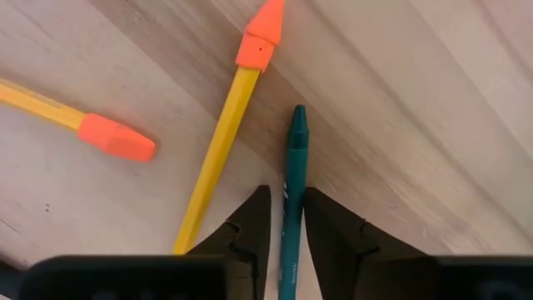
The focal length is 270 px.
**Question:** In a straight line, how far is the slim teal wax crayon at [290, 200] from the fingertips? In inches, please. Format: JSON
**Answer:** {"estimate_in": 0.5}

